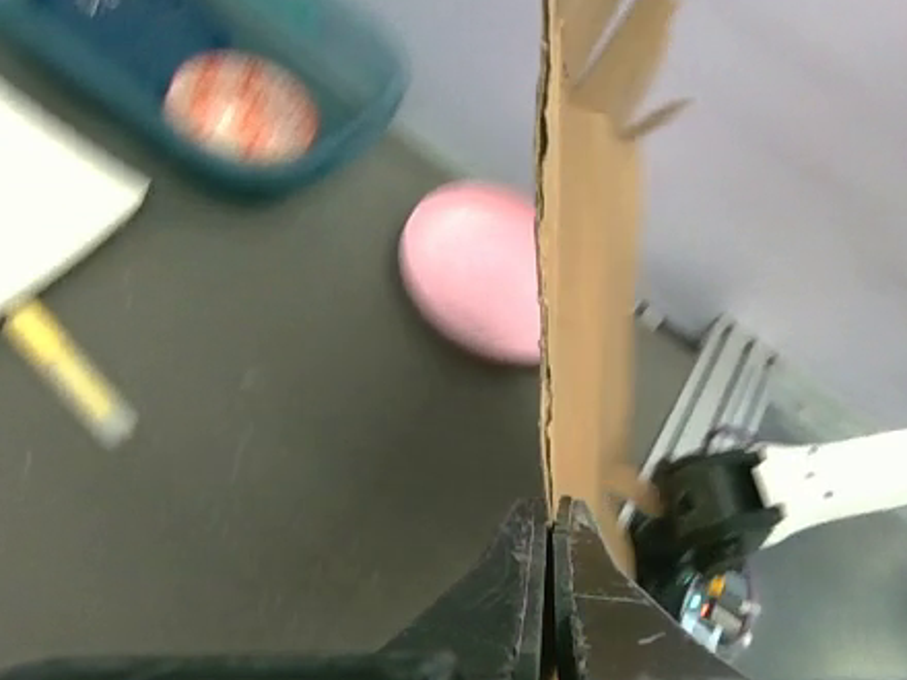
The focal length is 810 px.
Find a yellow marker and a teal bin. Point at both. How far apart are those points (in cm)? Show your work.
Yellow marker: pixel (34, 332), depth ≈ 56.8 cm
Teal bin: pixel (273, 11), depth ≈ 78.2 cm
Offset across the image ≈ 35.1 cm
Depth offset = 78.2 - 56.8 = 21.4 cm
Distance = √(offset across the image² + depth offset²) = √(35.1² + 21.4²) = 41.1 cm
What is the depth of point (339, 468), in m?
0.622
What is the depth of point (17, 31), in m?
0.647
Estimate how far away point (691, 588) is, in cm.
66.6
